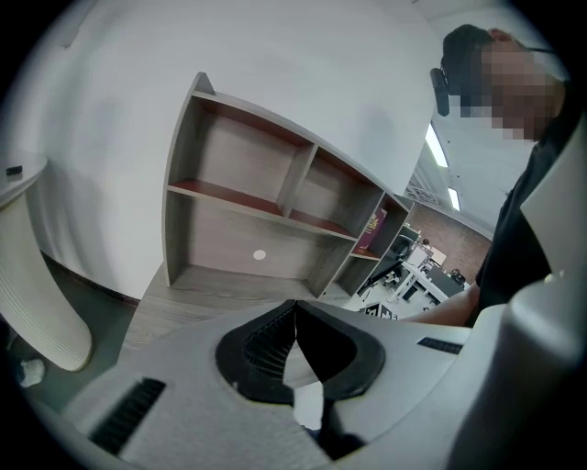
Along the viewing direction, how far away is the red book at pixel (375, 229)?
625 millimetres
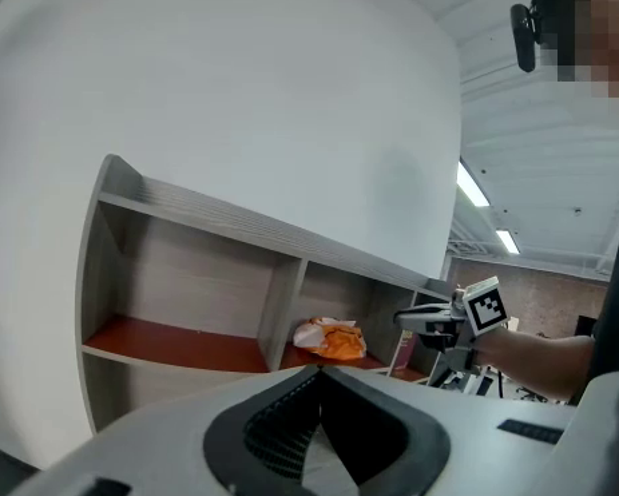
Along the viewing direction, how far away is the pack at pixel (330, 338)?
425 millimetres
